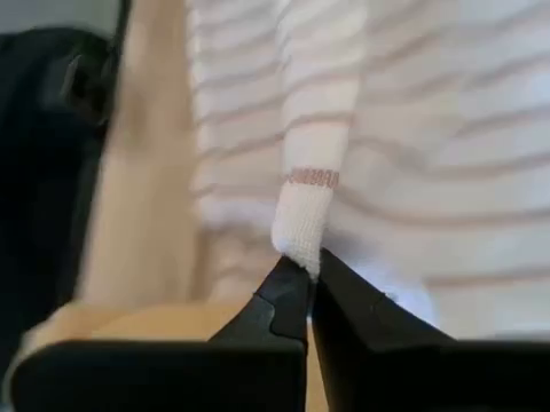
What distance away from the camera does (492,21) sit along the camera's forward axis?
233mm

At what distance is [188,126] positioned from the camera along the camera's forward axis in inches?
12.09

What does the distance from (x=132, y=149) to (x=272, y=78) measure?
0.132m

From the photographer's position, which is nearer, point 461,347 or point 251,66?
point 461,347

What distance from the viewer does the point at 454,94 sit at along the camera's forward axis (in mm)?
230

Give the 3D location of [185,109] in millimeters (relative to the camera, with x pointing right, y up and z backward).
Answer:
(-76, 82, -313)

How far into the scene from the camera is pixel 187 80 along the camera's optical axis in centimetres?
32.2

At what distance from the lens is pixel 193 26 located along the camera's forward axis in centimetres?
34.1

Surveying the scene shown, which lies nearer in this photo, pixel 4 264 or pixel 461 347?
pixel 461 347

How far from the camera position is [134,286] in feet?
0.911

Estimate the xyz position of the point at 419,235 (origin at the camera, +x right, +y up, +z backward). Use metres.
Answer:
(0.082, -0.017, -0.211)

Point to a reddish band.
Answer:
(313,176)

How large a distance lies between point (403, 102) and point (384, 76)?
0.024 m

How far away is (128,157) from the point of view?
315 mm

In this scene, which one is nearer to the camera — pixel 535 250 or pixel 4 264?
pixel 535 250

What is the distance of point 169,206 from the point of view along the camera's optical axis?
0.290m

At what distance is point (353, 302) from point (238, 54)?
0.942 feet

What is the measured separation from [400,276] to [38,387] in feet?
0.645
